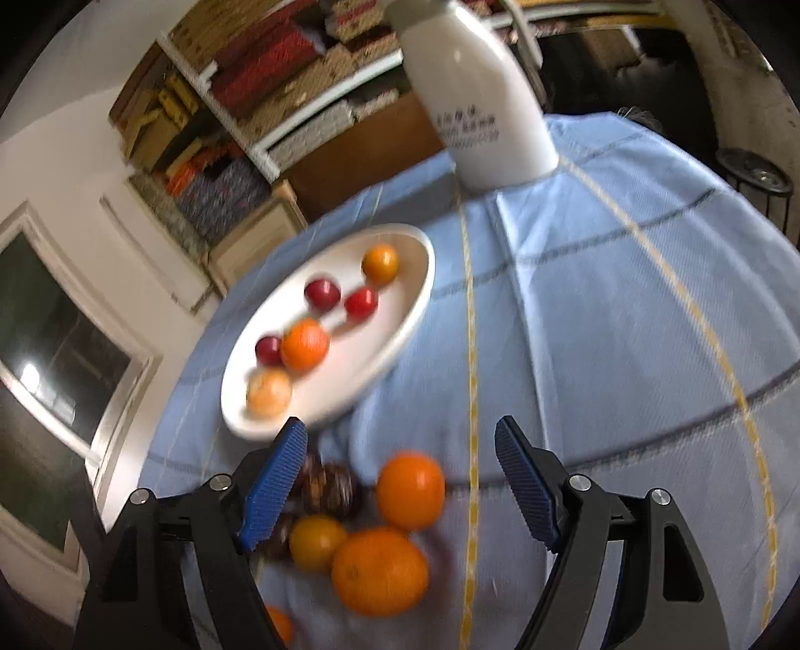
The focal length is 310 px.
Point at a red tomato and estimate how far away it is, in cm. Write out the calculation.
Pixel: (362, 303)
Edge pixels: (346, 311), (377, 296)
Apparent size = √((377 - 346)² + (311 - 296)²) = 34 px
True size ≈ 3.1 cm
Depth = focal length × true size / apparent size = 310 × 3.1 / 34 = 28.3 cm
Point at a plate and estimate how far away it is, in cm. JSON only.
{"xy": [362, 355], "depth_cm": 25.3}
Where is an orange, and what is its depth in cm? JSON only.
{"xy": [409, 490], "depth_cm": 13.3}
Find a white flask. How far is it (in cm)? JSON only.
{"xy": [470, 84], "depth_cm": 23.9}
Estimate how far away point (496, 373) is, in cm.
18.4
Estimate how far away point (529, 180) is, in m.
0.308
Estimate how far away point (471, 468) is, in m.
0.154
